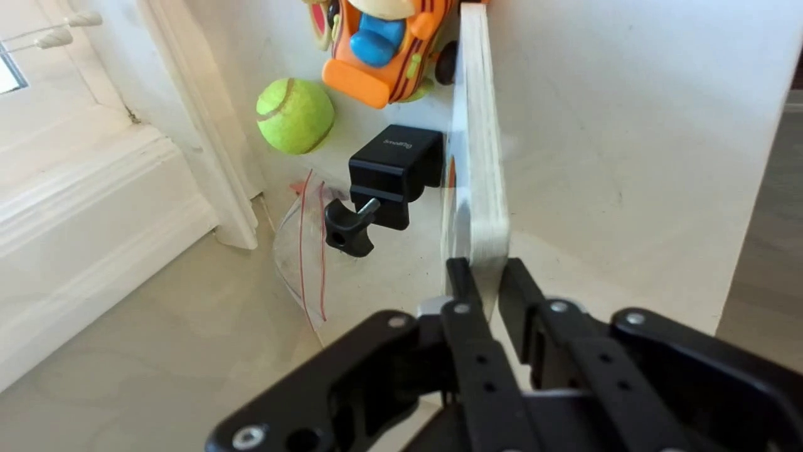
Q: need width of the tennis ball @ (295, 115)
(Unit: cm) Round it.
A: 6
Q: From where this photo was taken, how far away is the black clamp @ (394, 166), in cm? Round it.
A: 33
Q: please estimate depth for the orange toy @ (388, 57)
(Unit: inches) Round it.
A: 12
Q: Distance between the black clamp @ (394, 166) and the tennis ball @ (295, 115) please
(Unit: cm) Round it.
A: 10
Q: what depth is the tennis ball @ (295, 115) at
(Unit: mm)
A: 374
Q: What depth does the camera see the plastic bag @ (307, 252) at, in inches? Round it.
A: 16
